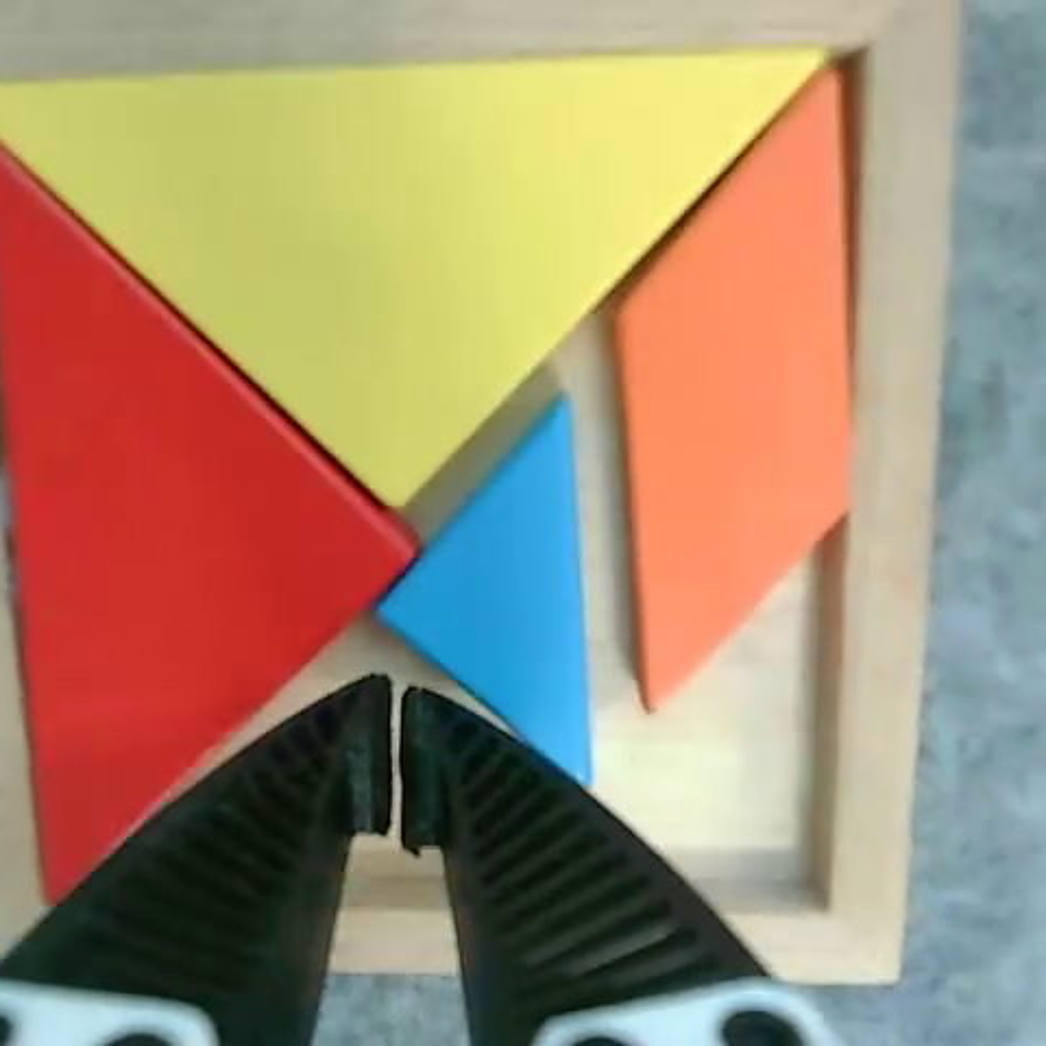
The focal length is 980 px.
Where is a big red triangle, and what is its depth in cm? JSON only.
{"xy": [157, 589], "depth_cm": 11.9}
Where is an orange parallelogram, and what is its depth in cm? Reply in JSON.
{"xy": [735, 393], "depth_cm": 11.1}
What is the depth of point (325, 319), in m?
0.111
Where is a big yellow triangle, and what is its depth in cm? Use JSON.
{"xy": [399, 238], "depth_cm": 10.9}
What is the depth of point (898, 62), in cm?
10.6
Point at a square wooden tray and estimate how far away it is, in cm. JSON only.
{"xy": [890, 548], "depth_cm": 11.5}
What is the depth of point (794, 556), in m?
0.115
